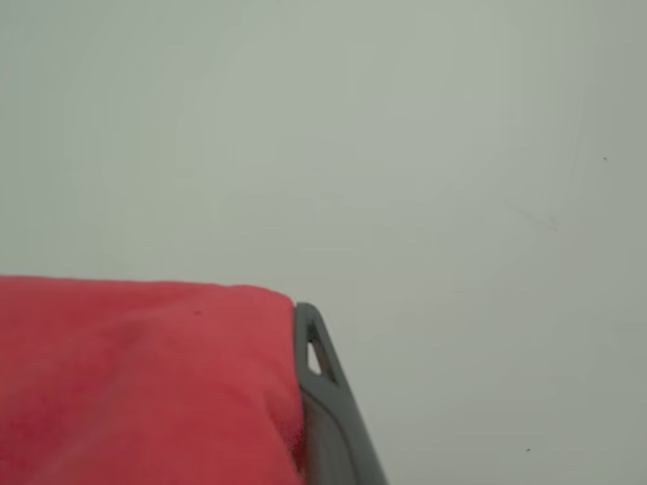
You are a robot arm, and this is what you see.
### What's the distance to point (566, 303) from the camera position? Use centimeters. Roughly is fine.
About 53 cm from the camera.

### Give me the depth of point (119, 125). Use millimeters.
I'd estimate 425 mm.

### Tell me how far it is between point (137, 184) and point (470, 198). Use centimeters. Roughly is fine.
Best guess: 35 cm.

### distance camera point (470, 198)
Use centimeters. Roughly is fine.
Estimated at 50 cm.

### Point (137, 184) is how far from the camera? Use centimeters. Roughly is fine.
Around 43 cm.

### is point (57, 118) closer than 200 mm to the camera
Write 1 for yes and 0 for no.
0

